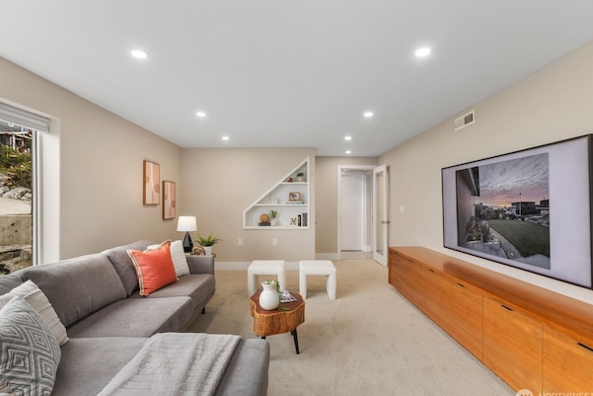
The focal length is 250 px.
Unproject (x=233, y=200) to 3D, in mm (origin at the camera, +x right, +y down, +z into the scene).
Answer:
(-1249, 60, 4952)

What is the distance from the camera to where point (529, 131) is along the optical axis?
7.15 feet

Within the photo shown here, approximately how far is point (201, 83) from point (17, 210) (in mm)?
1946

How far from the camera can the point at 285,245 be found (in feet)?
16.1

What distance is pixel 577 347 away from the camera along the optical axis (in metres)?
1.36

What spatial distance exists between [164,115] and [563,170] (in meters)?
3.82

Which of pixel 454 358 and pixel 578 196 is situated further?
pixel 454 358

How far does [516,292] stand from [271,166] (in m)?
3.93

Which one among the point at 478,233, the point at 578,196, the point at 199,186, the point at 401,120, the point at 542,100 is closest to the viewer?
the point at 578,196

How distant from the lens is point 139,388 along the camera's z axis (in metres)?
1.07

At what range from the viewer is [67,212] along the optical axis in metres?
2.37

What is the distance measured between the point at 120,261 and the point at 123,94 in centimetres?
164

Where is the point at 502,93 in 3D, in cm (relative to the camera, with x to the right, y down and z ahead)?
(193, -98, 245)

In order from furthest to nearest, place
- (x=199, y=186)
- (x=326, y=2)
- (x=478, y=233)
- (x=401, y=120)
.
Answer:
(x=199, y=186) > (x=401, y=120) > (x=478, y=233) > (x=326, y=2)

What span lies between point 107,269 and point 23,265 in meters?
0.74

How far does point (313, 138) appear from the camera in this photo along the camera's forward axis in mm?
4319

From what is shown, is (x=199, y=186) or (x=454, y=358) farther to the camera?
(x=199, y=186)

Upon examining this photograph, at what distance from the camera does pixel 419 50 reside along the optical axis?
1830 mm

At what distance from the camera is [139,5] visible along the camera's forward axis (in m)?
1.38

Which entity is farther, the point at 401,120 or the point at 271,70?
the point at 401,120

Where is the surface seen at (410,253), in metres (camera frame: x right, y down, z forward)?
(1.52, 0.74, 3.41)

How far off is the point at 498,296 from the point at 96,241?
3767 mm

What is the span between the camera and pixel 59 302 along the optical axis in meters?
1.66
